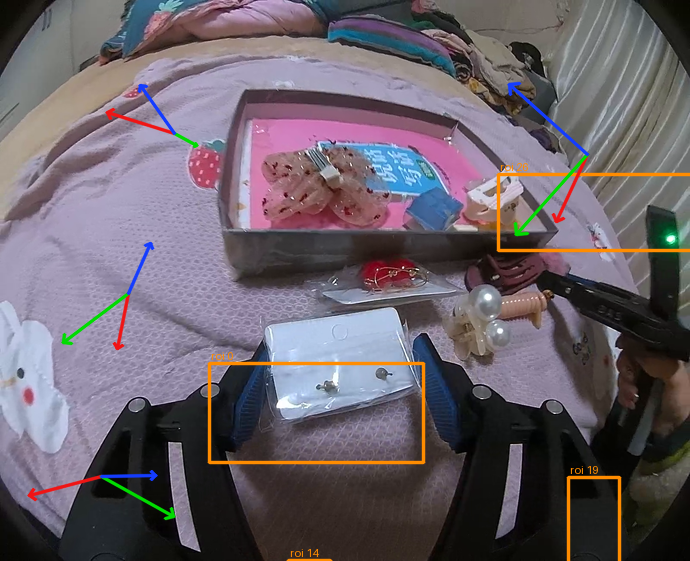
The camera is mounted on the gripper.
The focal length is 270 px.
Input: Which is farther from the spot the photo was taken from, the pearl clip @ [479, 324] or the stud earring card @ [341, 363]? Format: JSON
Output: {"value": "pearl clip"}
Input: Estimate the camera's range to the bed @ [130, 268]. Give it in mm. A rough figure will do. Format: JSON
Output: {"value_mm": 128}
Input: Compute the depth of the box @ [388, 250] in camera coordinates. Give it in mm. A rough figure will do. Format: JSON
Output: {"value_mm": 154}
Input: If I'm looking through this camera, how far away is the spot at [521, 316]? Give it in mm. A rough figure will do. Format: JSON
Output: {"value_mm": 185}
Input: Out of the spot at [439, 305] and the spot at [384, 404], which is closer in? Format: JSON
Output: {"value": "spot at [384, 404]"}
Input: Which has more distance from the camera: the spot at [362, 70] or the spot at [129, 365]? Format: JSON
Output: {"value": "spot at [362, 70]"}
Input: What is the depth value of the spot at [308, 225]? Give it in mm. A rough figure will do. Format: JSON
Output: {"value_mm": 171}
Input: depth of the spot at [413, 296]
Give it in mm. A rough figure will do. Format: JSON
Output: {"value_mm": 142}
